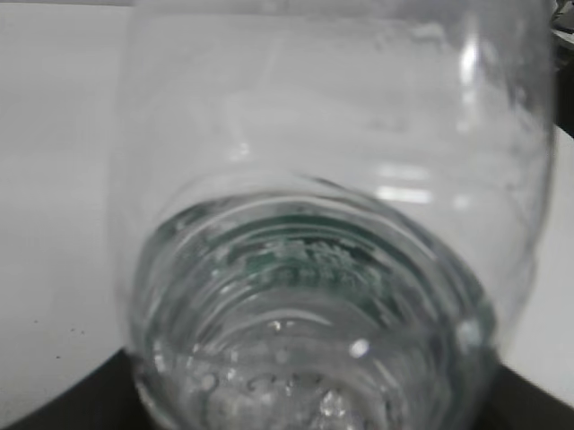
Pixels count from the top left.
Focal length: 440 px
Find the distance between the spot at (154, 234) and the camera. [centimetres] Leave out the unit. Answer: 22.4
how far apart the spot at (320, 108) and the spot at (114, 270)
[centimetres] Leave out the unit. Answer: 21.0
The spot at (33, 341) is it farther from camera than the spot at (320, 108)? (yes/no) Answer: no
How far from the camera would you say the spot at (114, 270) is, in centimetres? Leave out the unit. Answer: 20.4
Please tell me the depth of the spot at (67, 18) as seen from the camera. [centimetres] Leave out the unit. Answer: 49.9
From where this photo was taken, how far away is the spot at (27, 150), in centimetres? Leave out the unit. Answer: 27.7
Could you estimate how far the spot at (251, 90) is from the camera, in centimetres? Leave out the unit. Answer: 36.2
